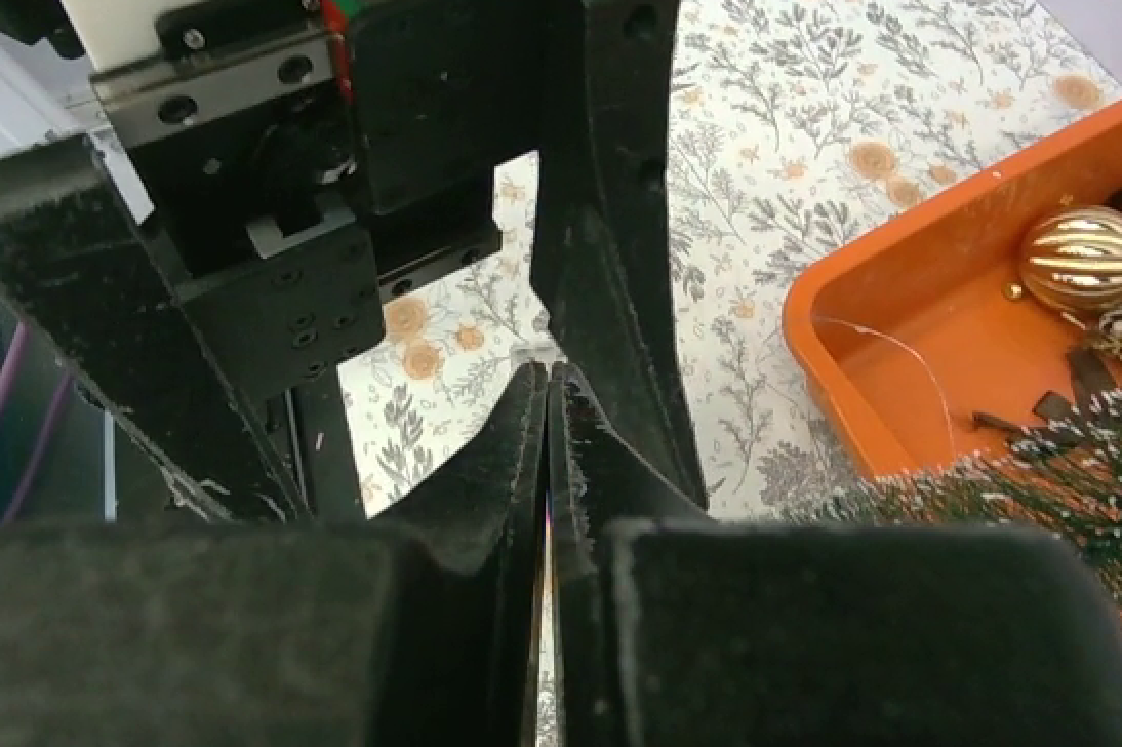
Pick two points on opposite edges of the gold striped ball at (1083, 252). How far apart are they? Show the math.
Actual size ≈ 6.9 cm
Edge pixels: (1083, 208), (1083, 310)
Apparent size = 310 - 208 = 102 px
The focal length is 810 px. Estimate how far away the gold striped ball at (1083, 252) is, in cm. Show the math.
Distance = focal length * actual size / apparent size = 810 * 6.9 / 102 = 54.8 cm
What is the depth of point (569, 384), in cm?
12.8
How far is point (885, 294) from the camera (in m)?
0.54
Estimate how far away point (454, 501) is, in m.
0.08
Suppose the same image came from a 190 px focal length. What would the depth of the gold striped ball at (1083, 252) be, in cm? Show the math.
Distance = focal length * actual size / apparent size = 190 * 6.9 / 102 = 12.9 cm
